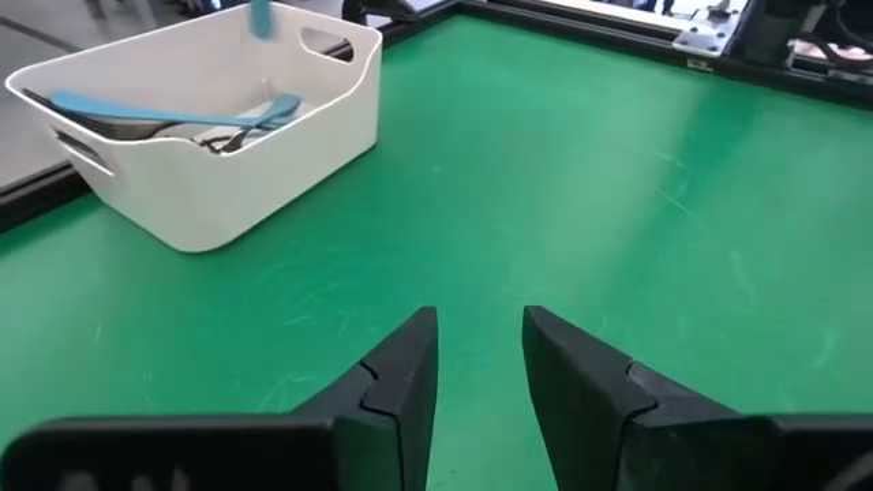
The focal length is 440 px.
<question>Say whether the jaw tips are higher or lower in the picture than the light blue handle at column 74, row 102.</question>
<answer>In the picture, the jaw tips appear lower than the light blue handle at column 74, row 102.</answer>
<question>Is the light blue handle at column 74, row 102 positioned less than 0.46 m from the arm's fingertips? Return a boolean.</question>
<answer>True</answer>
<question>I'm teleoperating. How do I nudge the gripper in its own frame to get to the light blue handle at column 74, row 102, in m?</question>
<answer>Move 0.235 m to the left, 0.049 m up and 0.184 m forward.</answer>
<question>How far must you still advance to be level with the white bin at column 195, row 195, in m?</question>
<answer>About 0.138 m along the axis.</answer>
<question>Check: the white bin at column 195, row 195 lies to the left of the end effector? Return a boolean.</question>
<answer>True</answer>
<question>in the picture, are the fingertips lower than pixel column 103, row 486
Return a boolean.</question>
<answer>False.</answer>
